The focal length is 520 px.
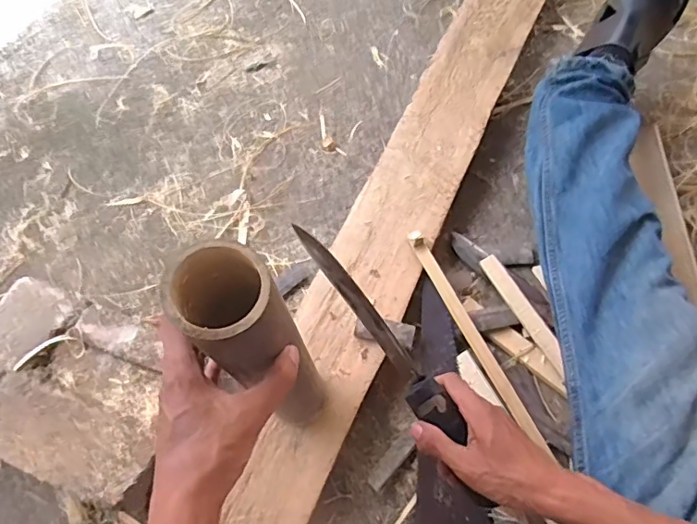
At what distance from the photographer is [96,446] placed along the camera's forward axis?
58.1 cm

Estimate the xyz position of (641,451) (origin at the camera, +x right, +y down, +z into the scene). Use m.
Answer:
(0.254, 0.164, 0.453)

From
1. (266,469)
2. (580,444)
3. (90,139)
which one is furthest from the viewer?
(90,139)

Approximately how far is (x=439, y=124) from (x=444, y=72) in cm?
9.7

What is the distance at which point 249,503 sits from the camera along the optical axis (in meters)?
0.587

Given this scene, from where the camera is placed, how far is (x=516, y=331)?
688mm

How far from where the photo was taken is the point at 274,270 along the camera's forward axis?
75.2 centimetres

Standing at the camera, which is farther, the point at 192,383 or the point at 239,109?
the point at 239,109

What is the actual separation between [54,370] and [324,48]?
67.4cm

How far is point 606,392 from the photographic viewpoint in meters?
0.498

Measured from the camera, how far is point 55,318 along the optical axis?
649 mm

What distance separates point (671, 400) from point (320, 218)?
19.97 inches

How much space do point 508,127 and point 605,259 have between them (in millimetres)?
329

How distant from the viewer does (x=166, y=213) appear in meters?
0.821

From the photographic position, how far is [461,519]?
59.8cm

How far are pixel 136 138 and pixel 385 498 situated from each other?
690mm

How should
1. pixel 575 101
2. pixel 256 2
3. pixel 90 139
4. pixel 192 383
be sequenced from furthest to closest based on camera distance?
pixel 256 2 > pixel 90 139 > pixel 575 101 > pixel 192 383

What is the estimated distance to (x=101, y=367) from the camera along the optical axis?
2.068ft

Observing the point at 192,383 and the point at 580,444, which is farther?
the point at 580,444

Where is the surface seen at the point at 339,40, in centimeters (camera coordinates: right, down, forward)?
(-1.6, -39.9, 94.2)

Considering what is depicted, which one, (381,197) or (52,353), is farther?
(381,197)

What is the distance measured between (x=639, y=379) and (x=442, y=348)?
0.234m

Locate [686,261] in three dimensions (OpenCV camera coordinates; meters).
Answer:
(0.443, -0.001, 0.685)
